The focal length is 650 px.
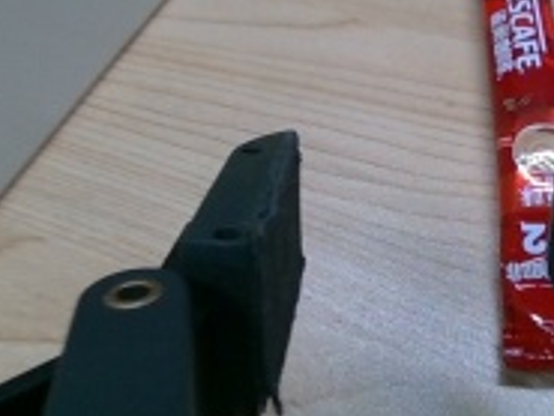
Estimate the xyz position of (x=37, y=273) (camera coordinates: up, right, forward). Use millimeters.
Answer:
(-15, -54, 160)

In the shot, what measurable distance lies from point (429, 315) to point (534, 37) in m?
0.083

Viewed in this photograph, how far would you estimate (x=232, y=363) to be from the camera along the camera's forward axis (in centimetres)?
8.0

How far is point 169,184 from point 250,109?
3.1 centimetres

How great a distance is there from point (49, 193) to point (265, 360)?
0.111 meters

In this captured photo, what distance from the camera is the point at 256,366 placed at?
0.079 m

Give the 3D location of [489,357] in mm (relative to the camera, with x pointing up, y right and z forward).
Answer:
(-32, 45, 136)

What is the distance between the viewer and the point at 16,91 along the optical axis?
165 mm

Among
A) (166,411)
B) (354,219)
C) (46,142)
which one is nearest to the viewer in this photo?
(166,411)

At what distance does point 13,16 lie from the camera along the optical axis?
156mm

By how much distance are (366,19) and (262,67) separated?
37 mm

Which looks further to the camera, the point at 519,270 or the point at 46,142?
the point at 46,142

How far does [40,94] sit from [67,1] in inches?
0.96

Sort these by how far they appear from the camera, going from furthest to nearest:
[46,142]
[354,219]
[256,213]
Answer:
[46,142] > [354,219] > [256,213]

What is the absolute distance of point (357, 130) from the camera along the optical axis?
17.3 cm

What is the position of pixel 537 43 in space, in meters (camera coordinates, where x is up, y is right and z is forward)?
(0.044, 0.070, 0.166)

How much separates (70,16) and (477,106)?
109 millimetres

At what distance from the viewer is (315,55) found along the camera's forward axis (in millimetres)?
189

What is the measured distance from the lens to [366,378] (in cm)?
13.7

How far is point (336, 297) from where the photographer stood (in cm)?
14.8

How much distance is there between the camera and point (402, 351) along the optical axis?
0.139m

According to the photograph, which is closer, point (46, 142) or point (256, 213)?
point (256, 213)
